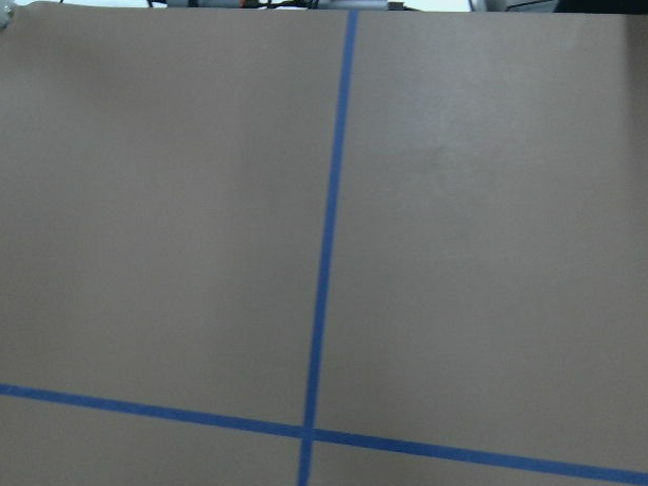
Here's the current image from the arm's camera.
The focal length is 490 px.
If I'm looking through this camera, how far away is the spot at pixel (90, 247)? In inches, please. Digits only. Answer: 18.6
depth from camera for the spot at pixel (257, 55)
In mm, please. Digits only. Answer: 483
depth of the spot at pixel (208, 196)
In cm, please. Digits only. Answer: 46.5
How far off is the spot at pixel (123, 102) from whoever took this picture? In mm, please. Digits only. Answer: 494
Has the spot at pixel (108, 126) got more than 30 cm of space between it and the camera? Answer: Yes.
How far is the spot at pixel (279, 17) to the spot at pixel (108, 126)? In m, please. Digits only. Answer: 0.203
